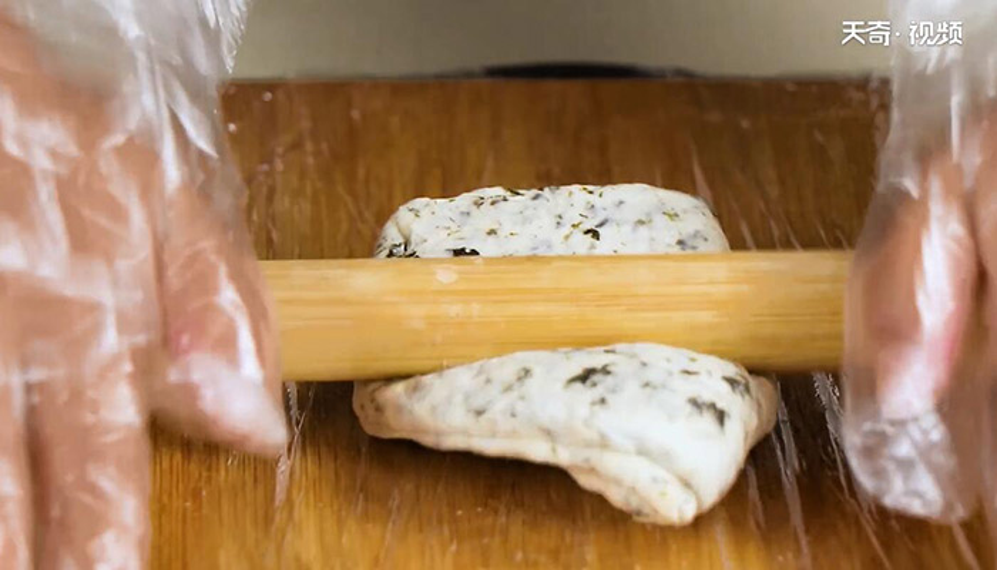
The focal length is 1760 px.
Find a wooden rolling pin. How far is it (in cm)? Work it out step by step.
Location: (554, 311)
Endpoints: (281, 315), (841, 302)
Span in pixels = √((841 - 281)² + (315 - 302)²) = 560 px
True span ≈ 12.6 cm
Depth = focal length × true span / span in pixels = 1760 × 12.6 / 560 = 39.6 cm
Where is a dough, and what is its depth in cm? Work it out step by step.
Location: (593, 421)
Endpoints: (353, 398), (766, 432)
Span in pixels = √((766 - 353)² + (432 - 398)²) = 414 px
True span ≈ 8.9 cm
Depth = focal length × true span / span in pixels = 1760 × 8.9 / 414 = 37.8 cm
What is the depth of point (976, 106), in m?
0.38
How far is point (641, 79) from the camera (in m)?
0.50
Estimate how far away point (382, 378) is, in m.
0.40
